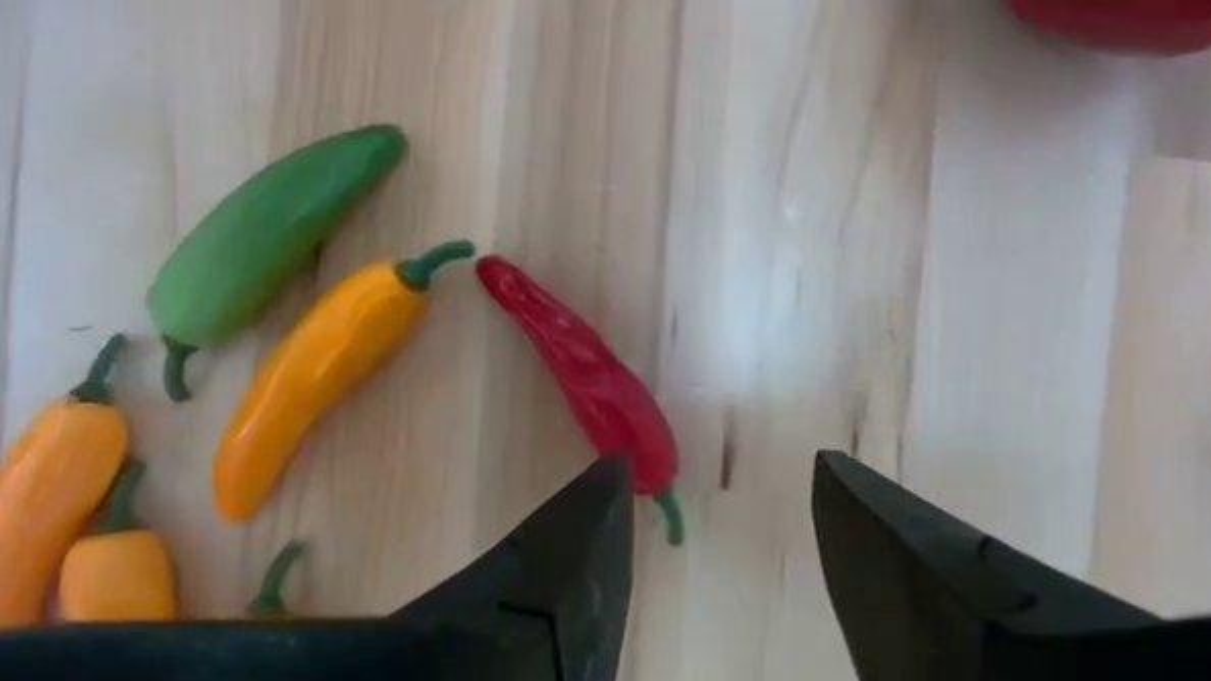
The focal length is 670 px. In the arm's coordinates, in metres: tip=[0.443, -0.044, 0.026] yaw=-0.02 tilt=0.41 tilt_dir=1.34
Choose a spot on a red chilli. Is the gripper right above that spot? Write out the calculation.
Red chilli: at (582, 378)
Where the gripper would land: (700, 467)
Gap right in the picture: about -0.023 m
Gap up in the picture: about 0.018 m
Picture right, in the arm's axes = (cos(yaw), sin(yaw)) = (cos(-0.02), sin(-0.02)) = (1.000, -0.020)
Picture up, in the arm's axes = (-sin(yaw), cos(yaw)) = (0.020, 1.000)
Move = gap right * picture right + gap up * picture up = -0.023 * (1.000, -0.020) + 0.018 * (0.020, 1.000) = (-0.023, 0.018) m
New position = tip + move = (0.443, -0.044) + (-0.023, 0.018) = (0.420, -0.026) m
Distance to move = sqrt((-0.023)^2 + 0.018^2) = 0.029 m
Lined up (within 0.02 m)? 0.029 >= 0.02, so no
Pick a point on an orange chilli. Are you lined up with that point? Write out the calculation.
Orange chilli: at (323, 376)
Where the gripper would land: (700, 467)
Gap right in the picture: about -0.068 m
Gap up in the picture: about 0.018 m
Picture right, in the arm's axes = (cos(yaw), sin(yaw)) = (cos(-0.02), sin(-0.02)) = (1.000, -0.020)
Picture up, in the arm's axes = (-sin(yaw), cos(yaw)) = (0.020, 1.000)
Move = gap right * picture right + gap up * picture up = -0.068 * (1.000, -0.020) + 0.018 * (0.020, 1.000) = (-0.068, 0.019) m
New position = tip + move = (0.443, -0.044) + (-0.068, 0.019) = (0.375, -0.025) m
Distance to move = sqrt((-0.068)^2 + 0.019^2) = 0.071 m
Lined up (within 0.02 m)? 0.071 >= 0.02, so no
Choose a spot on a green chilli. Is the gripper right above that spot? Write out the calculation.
Green chilli: at (270, 225)
Where the gripper would land: (700, 467)
Gap right in the picture: about -0.078 m
Gap up in the picture: about 0.044 m
Picture right, in the arm's axes = (cos(yaw), sin(yaw)) = (cos(-0.02), sin(-0.02)) = (1.000, -0.020)
Picture up, in the arm's axes = (-sin(yaw), cos(yaw)) = (0.020, 1.000)
Move = gap right * picture right + gap up * picture up = -0.078 * (1.000, -0.020) + 0.044 * (0.020, 1.000) = (-0.077, 0.046) m
New position = tip + move = (0.443, -0.044) + (-0.077, 0.046) = (0.366, 0.002) m
Distance to move = sqrt((-0.077)^2 + 0.046^2) = 0.090 m
Lined up (within 0.02 m)? 0.090 >= 0.02, so no
